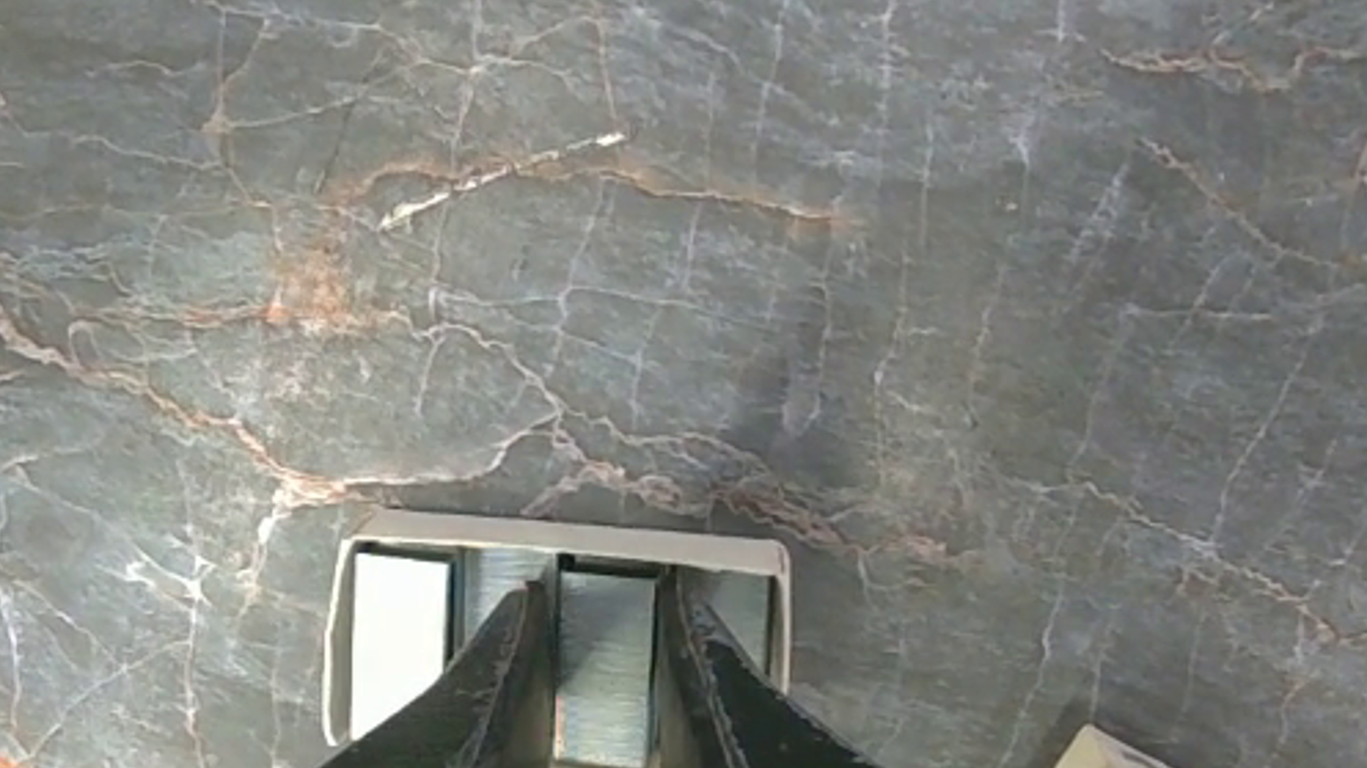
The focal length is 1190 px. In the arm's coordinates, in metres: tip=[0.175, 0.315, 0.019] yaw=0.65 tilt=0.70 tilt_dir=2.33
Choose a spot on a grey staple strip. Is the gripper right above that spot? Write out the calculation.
Grey staple strip: at (606, 675)
Where the gripper would land: (605, 606)
Offset right in the image ~ -0.001 m
Offset up in the image ~ -0.011 m
Image right, in the arm's axes = (cos(yaw), sin(yaw)) = (cos(0.65), sin(0.65)) = (0.796, 0.605)
Image up, in the arm's axes = (-sin(yaw), cos(yaw)) = (-0.605, 0.796)
Move = offset right * image right + offset up * image up = -0.001 * (0.796, 0.605) + (-0.011) * (-0.605, 0.796) = (0.006, -0.009) m
Goal = tip + move = (0.175, 0.315) + (0.006, -0.009) = (0.181, 0.306) m
Distance to move = sqrt(0.006**2 + (-0.009)**2) = 0.011 m
Lined up (within 0.02 m)? 0.011 < 0.02, so yes
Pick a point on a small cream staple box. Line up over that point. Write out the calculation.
Small cream staple box: at (556, 543)
Where the gripper would land: (605, 606)
Offset right in the image ~ -0.006 m
Offset up in the image ~ 0.007 m
Image right, in the arm's axes = (cos(yaw), sin(yaw)) = (cos(0.65), sin(0.65)) = (0.796, 0.605)
Image up, in the arm's axes = (-sin(yaw), cos(yaw)) = (-0.605, 0.796)
Move = offset right * image right + offset up * image up = -0.006 * (0.796, 0.605) + 0.007 * (-0.605, 0.796) = (-0.009, 0.002) m
Goal = tip + move = (0.175, 0.315) + (-0.009, 0.002) = (0.166, 0.317) m
Distance to move = sqrt((-0.009)**2 + 0.002**2) = 0.009 m
Already lined up (within 0.02 m)? 0.009 < 0.02, so yes
